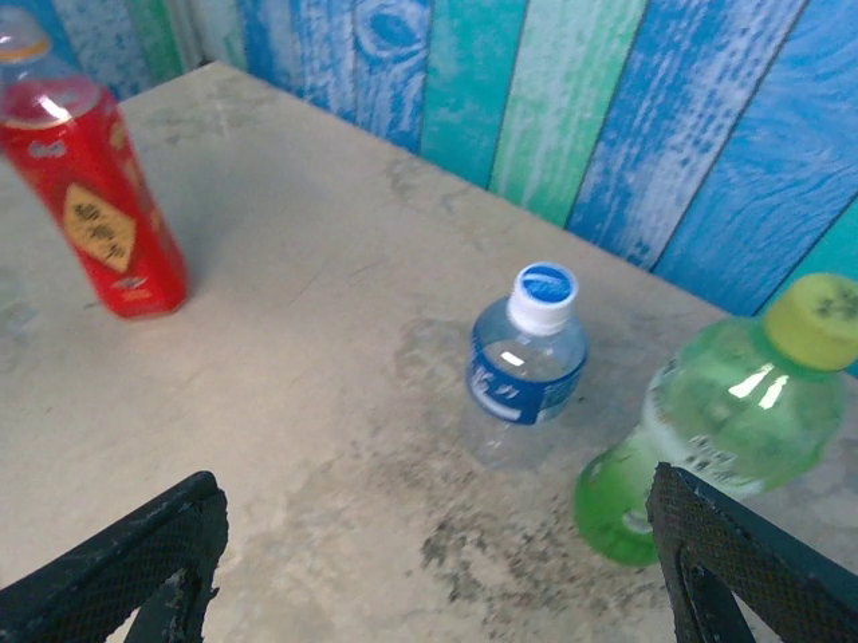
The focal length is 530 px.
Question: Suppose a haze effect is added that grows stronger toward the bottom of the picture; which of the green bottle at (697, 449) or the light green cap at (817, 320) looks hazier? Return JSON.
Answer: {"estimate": "the green bottle"}

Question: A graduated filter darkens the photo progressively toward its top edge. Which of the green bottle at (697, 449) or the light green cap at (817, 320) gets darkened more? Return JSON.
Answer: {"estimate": "the light green cap"}

